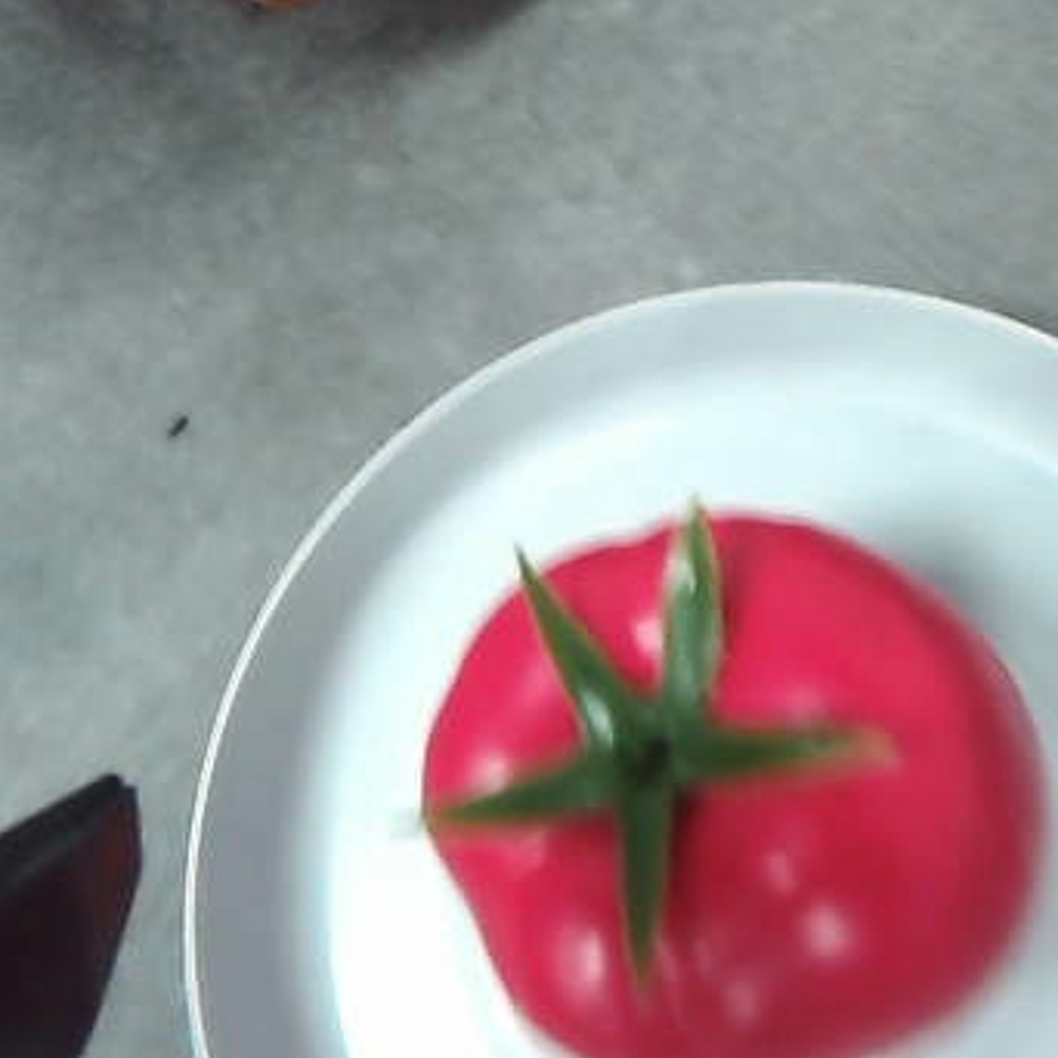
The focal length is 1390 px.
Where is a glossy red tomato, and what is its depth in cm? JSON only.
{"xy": [846, 889], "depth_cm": 16.2}
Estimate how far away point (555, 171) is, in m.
0.272
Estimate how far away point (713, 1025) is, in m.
0.163
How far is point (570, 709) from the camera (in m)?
0.176
